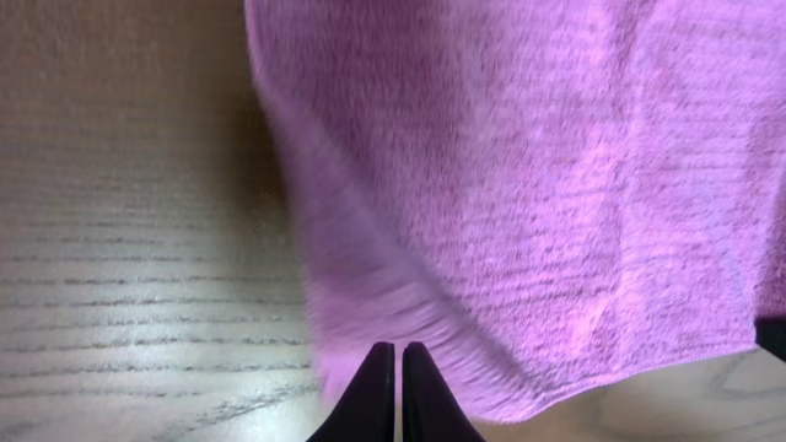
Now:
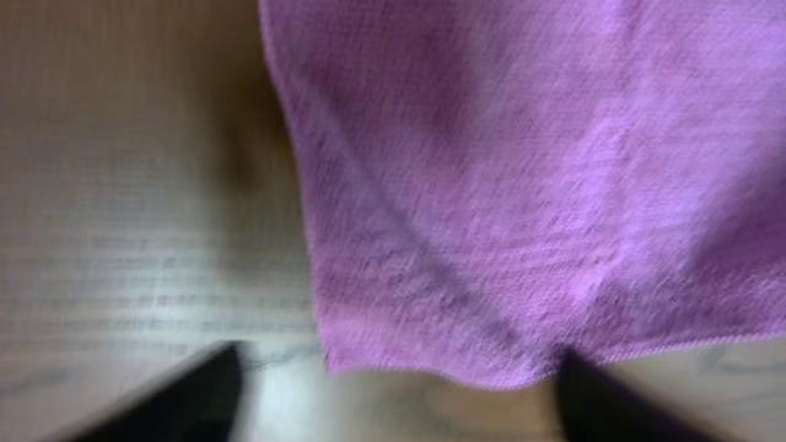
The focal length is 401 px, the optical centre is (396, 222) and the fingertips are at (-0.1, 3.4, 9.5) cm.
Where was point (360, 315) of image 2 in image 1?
[360, 348]
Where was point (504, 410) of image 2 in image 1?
out of view
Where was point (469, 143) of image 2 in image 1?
[462, 169]
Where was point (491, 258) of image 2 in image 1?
[486, 290]
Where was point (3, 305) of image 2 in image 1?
out of view
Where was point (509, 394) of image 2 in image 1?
[511, 428]
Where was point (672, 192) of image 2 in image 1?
[665, 220]
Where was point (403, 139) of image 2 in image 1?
[393, 167]
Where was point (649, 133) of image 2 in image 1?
[642, 160]
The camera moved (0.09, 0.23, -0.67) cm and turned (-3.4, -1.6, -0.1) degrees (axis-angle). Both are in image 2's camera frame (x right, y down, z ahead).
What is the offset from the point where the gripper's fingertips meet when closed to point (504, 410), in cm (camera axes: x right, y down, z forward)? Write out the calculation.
Same point in image 1: out of view, so can't triangulate
Estimated depth: about 19.6 cm
Right of the camera = (x - centre x) * depth / focal length = (504 - 396) * 19.6 / 401 = 5.3 cm
Down from the camera = (y - centre y) * depth / focal length = (410 - 222) * 19.6 / 401 = 9.2 cm
From the fingertips = (right, down, depth) - fingertips = (5.3, 9.2, 19.6) - (-0.1, 3.4, 9.5) = (5.4, 5.8, 10.1) cm
If I closed now, would that point be between the fingertips? no
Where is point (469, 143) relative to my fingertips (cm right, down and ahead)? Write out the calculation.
Same point in image 1: (462, 169)
Lens distortion: small
Corrected for the turn = (462, 169) rotated by (3.4, 1.6, 0.1) degrees = (474, 144)
Shift in x = 474 - 469 = 5 px, too small to triangulate
Estimated depth: about 15.9 cm
Right of the camera = (x - centre x) * depth / focal length = (469 - 396) * 15.9 / 401 = 2.9 cm
Down from the camera = (y - centre y) * depth / focal length = (143 - 222) * 15.9 / 401 = -3.1 cm
From the fingertips = (right, down, depth) - fingertips = (2.9, -3.1, 15.9) - (-0.1, 3.4, 9.5) = (3.0, -6.5, 6.4) cm
If I closed now, would that point be between the fingertips? no
